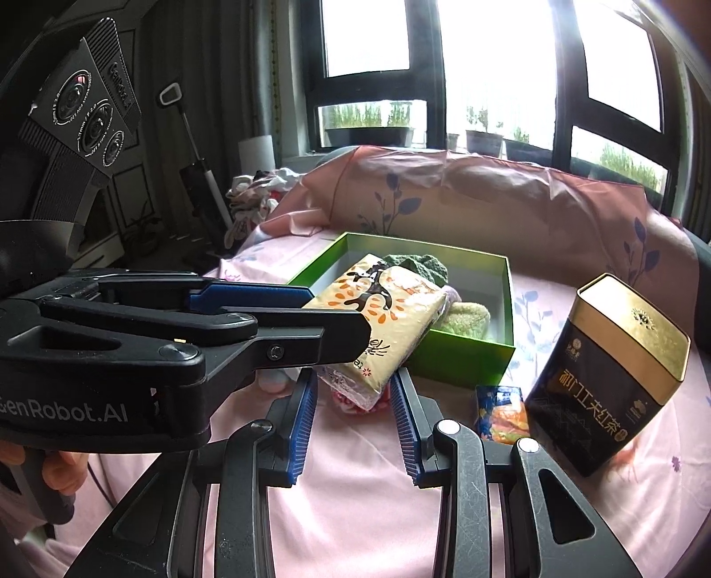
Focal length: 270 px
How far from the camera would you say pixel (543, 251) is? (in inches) ~17.9 inches
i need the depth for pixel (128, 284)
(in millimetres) ~86 millimetres
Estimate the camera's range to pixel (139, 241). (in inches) ~66.2 inches
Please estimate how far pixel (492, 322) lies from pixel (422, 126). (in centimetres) ~112.8 centimetres
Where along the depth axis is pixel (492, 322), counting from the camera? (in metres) ~0.350 metres
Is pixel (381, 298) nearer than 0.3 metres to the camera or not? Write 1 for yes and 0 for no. 1
